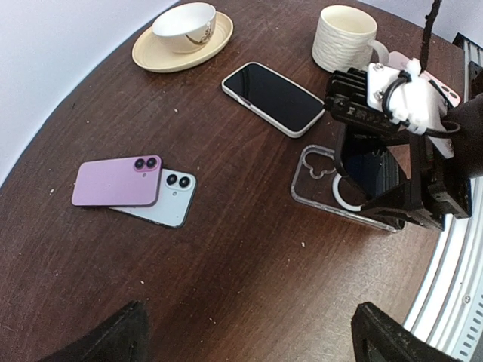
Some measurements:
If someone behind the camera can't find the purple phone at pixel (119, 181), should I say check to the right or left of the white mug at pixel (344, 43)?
Left
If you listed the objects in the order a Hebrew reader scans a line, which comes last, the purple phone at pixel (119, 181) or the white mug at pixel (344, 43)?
The purple phone
